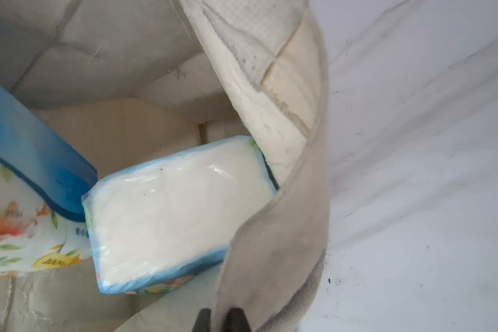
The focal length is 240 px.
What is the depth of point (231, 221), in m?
0.118
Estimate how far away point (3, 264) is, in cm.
12.1
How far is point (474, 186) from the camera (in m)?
0.234
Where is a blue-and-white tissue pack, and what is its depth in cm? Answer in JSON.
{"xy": [168, 210], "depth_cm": 12.2}
